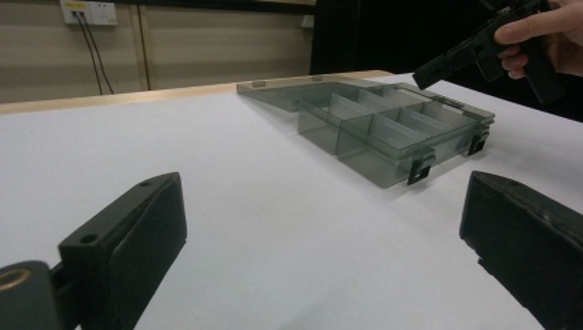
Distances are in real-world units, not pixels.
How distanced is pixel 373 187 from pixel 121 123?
0.262 meters

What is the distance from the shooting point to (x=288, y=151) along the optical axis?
0.980 ft

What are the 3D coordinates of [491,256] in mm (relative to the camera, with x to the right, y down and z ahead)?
(55, 25, 81)

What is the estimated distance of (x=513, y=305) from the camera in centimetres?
17.4

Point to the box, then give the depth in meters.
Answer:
[385,131], 0.297 meters

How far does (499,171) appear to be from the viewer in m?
0.318

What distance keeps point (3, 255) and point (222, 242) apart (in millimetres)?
119

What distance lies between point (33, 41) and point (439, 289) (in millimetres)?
1469

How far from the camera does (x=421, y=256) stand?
0.199 metres

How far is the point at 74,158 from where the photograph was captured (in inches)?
9.81

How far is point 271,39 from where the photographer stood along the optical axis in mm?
1687

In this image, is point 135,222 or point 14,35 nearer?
point 135,222

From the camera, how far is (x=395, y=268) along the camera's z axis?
188mm

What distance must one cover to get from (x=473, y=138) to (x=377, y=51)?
1.250m

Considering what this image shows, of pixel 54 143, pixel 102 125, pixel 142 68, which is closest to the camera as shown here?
pixel 54 143

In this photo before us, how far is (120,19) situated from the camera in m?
1.213

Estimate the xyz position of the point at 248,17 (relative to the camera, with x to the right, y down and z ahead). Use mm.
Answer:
(-227, -770, 1544)

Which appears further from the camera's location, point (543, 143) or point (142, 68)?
point (142, 68)
